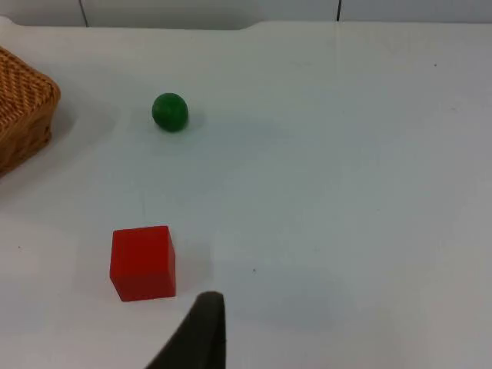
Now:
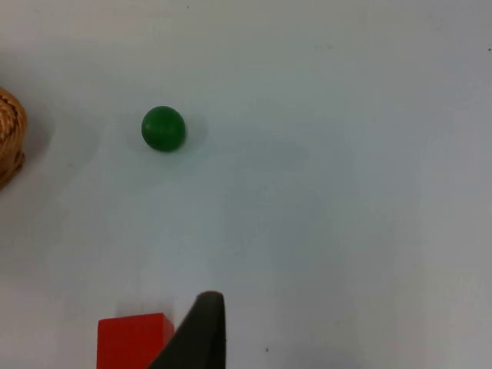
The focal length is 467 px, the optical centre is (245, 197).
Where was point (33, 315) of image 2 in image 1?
[53, 247]
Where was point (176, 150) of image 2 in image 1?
[180, 131]
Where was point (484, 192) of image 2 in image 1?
[435, 160]
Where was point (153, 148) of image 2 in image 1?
[161, 128]
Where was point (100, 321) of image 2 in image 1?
[115, 231]
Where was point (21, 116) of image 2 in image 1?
[56, 90]
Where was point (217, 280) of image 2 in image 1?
[212, 222]
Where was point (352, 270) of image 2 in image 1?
[327, 214]
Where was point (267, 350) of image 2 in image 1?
[255, 271]
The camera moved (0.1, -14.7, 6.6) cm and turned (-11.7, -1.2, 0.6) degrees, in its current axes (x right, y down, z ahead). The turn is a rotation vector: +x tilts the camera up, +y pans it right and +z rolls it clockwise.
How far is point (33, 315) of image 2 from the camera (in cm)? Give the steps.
Same point in image 1: (53, 247)
Lens distortion: small
Without the rotation = (53, 247) rotated by (11.7, 1.2, -0.6) degrees = (65, 153)
Shift in y = 153 - 315 = -162 px
Pixels from centre = 153 - 197 = -44 px
Depth = (focal length * move down - pixels from centre * move ahead) / shift = (467 * (-14.7) - (-44) * 6.6) / (-162) = (-6864.9 - (-290.4)) / (-162) = -6574.5 / (-162) = 40.6 cm
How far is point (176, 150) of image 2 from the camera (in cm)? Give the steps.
Same point in image 1: (180, 131)
Lens distortion: small
Without the rotation = (180, 131) rotated by (11.7, 1.2, -0.6) degrees = (186, 30)
Shift in y = 30 - 150 = -120 px
Pixels from centre = 30 - 197 = -167 px
Depth = (focal length * move down - pixels from centre * move ahead) / shift = (467 * (-14.7) - (-167) * 6.6) / (-120) = (-6864.9 - (-1102.2)) / (-120) = -5762.7 / (-120) = 48.0 cm
